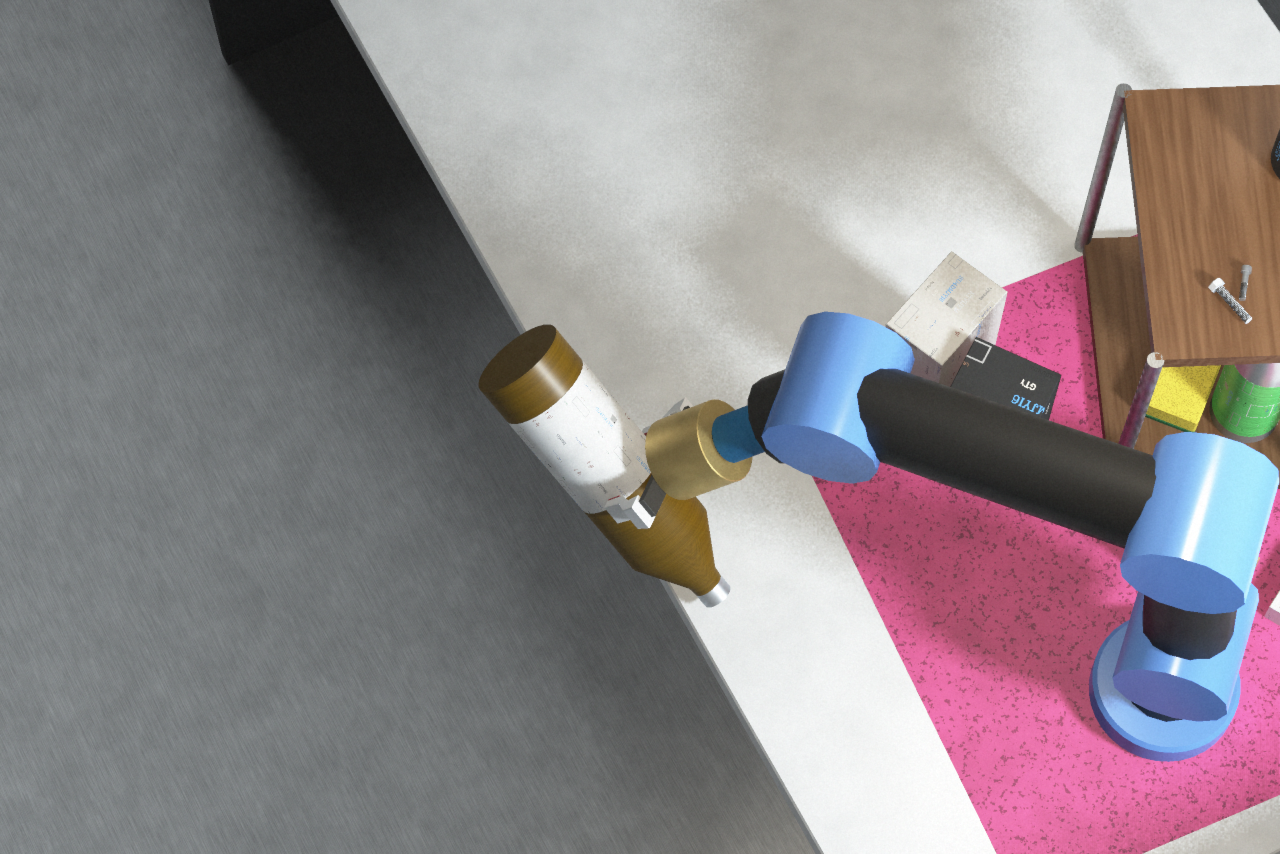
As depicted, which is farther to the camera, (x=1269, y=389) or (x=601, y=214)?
(x=601, y=214)

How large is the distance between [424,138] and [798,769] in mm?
756

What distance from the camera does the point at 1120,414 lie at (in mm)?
3008

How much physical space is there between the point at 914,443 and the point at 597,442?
320 mm

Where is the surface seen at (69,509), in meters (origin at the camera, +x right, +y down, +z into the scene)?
(-0.721, 0.104, 3.959)

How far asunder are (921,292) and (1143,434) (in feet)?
0.902

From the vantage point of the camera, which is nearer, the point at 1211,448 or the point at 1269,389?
the point at 1211,448

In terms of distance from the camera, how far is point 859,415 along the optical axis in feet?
8.742

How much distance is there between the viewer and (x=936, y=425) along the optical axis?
2.629m

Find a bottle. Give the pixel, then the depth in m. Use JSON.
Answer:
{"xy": [598, 457], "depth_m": 2.817}

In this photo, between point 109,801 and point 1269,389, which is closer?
point 1269,389

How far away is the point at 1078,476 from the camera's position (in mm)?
2563

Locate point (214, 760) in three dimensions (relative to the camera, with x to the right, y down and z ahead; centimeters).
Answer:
(-52.0, 40.7, 382.5)

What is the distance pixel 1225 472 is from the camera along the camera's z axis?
2.513m

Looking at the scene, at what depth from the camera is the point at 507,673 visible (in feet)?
12.689

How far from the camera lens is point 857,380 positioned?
2.672 meters

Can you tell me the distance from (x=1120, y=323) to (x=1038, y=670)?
36.4 centimetres

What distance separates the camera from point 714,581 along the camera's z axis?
291.6 cm
